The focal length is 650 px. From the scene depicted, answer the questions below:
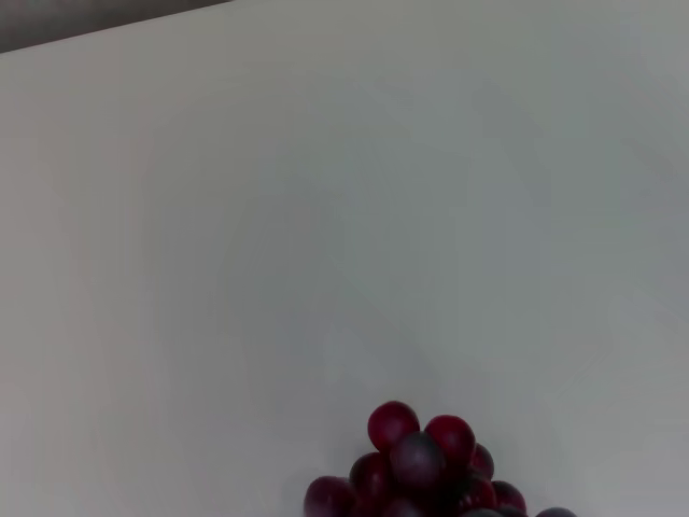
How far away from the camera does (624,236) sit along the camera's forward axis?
32.9cm

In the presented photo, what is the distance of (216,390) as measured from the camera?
289 millimetres

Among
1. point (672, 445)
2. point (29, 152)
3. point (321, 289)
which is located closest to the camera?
point (672, 445)

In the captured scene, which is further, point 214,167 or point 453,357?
point 214,167

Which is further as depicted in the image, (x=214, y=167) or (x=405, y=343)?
(x=214, y=167)

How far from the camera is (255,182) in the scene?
35.6 centimetres

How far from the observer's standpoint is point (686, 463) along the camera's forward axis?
26.6 cm

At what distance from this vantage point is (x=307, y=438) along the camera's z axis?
27.6 cm

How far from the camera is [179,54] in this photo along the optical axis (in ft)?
1.371

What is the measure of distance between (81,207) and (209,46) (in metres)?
0.140

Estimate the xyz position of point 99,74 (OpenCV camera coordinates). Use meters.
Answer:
(-0.148, -0.116, 0.411)

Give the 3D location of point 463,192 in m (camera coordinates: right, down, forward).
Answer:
(0.067, -0.037, 0.348)

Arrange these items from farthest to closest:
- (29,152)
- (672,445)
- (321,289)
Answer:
(29,152) > (321,289) > (672,445)

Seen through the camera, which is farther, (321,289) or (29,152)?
(29,152)

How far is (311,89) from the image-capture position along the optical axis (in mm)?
395

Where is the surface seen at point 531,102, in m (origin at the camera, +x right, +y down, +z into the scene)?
(0.113, -0.092, 0.383)

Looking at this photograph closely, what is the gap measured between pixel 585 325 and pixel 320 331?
12.1 cm

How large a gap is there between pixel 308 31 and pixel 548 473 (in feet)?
0.988

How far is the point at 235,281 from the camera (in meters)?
0.321

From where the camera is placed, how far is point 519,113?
37.9 cm

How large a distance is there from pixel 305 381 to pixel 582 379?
121 mm

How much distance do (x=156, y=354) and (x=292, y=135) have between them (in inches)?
5.84

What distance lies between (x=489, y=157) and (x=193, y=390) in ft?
0.652
